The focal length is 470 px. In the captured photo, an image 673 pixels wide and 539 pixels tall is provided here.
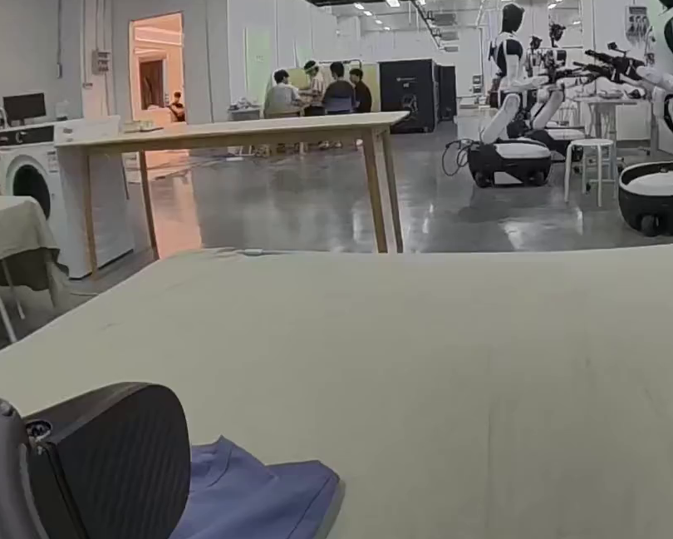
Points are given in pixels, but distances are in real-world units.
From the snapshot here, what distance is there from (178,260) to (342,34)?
295.59 inches

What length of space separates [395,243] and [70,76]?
6707 mm

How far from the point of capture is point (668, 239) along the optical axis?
208.4 cm

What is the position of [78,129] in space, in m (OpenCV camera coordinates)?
(-1.431, -0.652, 2.297)

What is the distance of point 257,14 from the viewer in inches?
278.05

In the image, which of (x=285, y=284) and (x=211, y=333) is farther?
(x=285, y=284)

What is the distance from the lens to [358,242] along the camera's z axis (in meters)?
3.04

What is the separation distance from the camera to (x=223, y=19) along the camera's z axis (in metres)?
6.36

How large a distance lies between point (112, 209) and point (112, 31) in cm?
608.7

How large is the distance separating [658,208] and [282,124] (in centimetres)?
196.6

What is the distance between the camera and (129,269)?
2629 millimetres

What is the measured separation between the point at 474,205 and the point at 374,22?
5542 mm

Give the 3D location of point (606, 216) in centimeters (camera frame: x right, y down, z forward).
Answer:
(171.0, -28.4, 266.3)

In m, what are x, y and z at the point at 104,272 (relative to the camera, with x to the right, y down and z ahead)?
(-1.335, 0.076, 2.579)

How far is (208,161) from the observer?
7107 millimetres

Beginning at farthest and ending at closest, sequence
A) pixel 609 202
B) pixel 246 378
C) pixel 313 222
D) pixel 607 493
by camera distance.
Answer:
1. pixel 313 222
2. pixel 609 202
3. pixel 246 378
4. pixel 607 493

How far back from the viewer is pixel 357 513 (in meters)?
0.45

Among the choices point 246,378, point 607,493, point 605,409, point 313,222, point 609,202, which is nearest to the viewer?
point 607,493

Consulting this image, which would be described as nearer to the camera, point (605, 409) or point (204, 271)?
point (605, 409)

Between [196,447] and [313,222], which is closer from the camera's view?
[196,447]

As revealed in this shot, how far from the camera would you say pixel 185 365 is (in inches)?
30.25

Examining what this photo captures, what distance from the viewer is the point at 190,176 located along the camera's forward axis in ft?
19.85

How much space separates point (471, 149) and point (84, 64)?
634.2 centimetres
